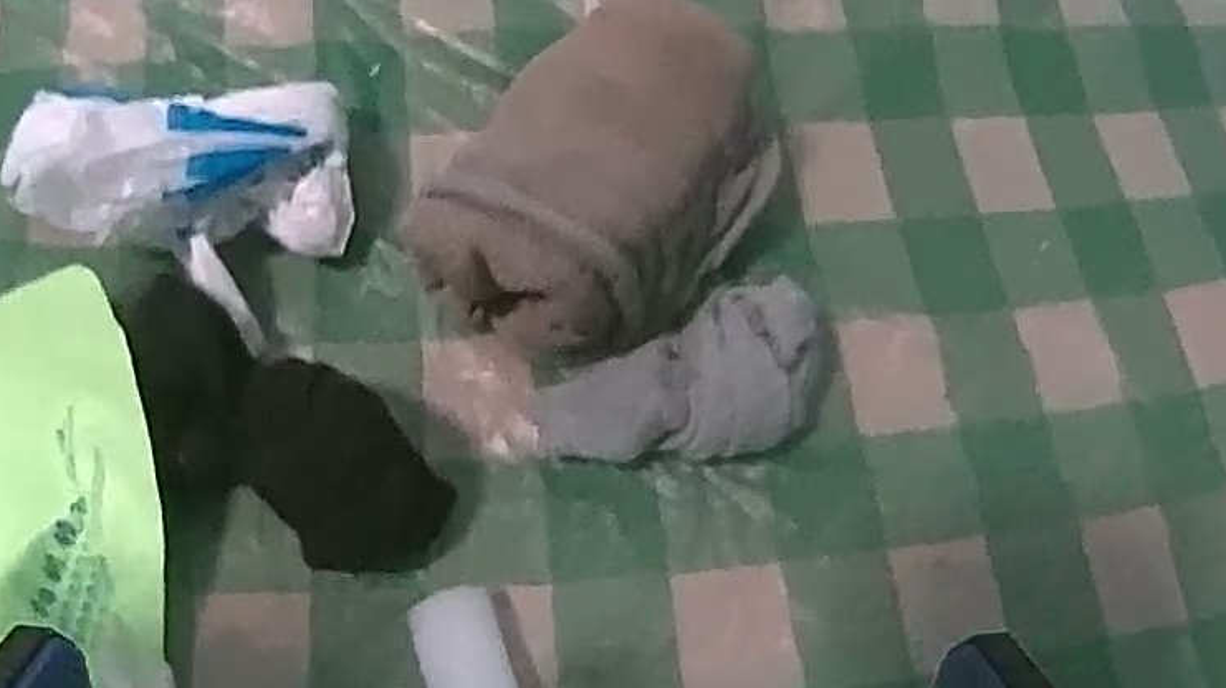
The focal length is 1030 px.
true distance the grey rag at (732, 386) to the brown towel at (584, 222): 5 centimetres
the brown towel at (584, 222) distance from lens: 23 centimetres
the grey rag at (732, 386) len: 7 centimetres
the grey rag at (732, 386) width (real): 3 centimetres
